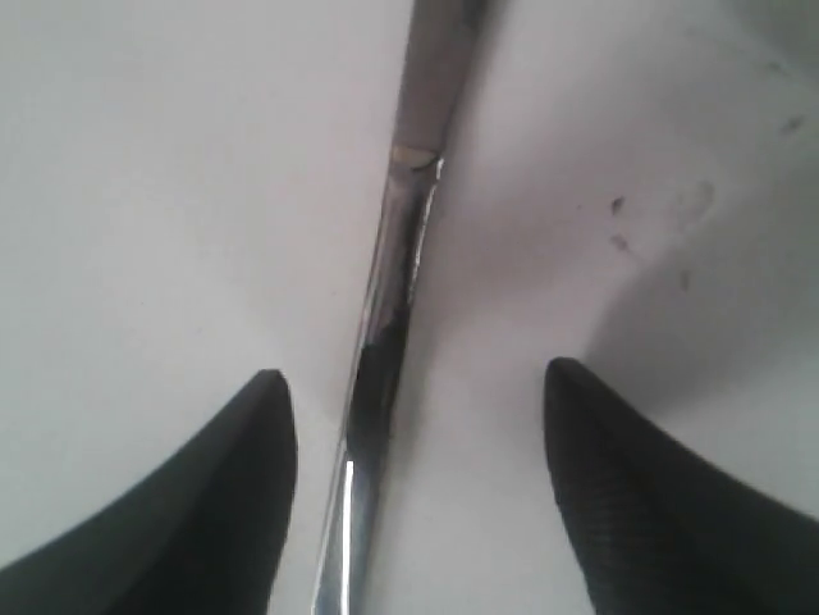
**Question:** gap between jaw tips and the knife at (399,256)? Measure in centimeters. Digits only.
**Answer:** 4

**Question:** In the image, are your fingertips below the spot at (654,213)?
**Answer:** yes

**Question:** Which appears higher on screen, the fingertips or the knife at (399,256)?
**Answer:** the knife at (399,256)

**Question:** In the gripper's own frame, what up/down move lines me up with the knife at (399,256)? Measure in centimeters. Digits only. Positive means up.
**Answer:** 3

